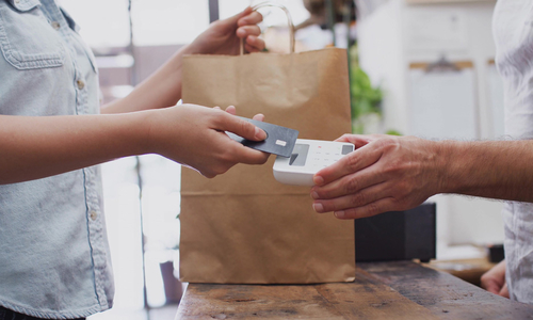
Checking the black object on counter against the brown paper bag, the farther from the camera turns out to be the black object on counter.
The distance between the lens and the credit card at (273, 139) is 60 cm.
Measured point to point, the brown paper bag at (251, 195) and the credit card at (273, 139) are 13 cm apart.
The distance of the spot at pixel (517, 168) from the black object on counter at (398, 235) is about 27 cm.
